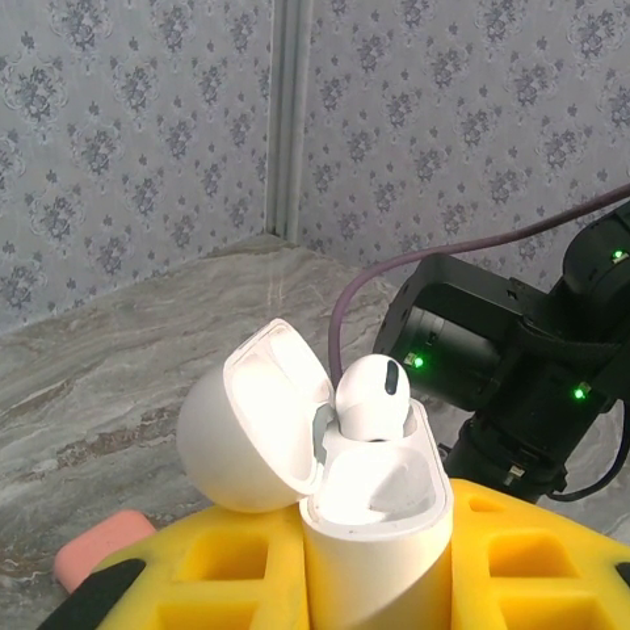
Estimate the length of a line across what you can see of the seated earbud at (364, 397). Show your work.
True size ≈ 1.2 cm
Opposite edges: (336, 397), (410, 397)
Apparent size = 410 - 336 = 74 px
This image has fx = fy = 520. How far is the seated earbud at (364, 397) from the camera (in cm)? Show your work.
Depth = focal length * true size / apparent size = 520 * 1.2 / 74 = 8.4 cm
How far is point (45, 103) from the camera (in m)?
0.514
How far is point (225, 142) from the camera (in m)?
0.755
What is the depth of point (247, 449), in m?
0.064
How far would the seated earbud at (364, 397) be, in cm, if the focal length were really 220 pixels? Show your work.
Depth = focal length * true size / apparent size = 220 * 1.2 / 74 = 3.6 cm
